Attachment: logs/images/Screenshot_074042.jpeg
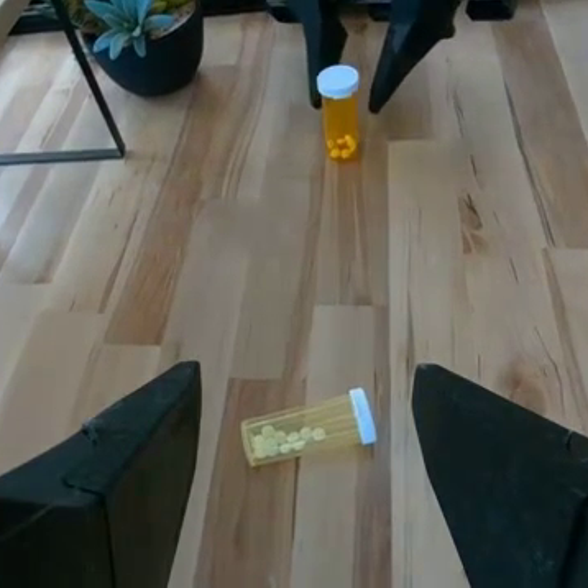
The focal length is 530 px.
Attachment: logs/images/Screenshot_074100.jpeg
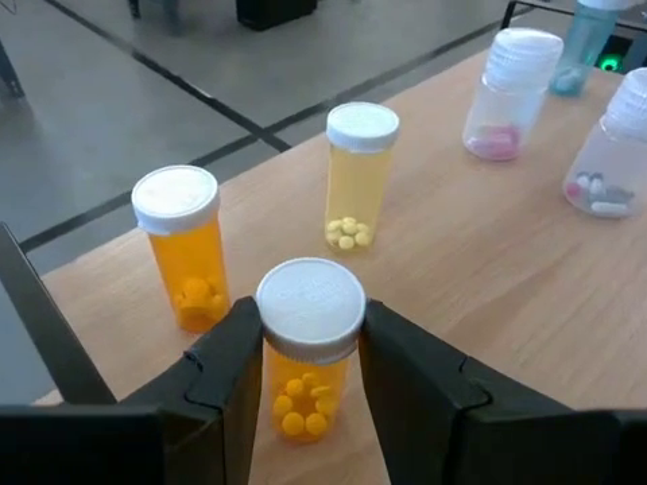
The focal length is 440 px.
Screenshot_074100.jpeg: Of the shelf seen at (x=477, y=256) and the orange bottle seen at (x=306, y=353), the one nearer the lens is the orange bottle.
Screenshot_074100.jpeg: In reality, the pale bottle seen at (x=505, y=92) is 4 centimeters wide.
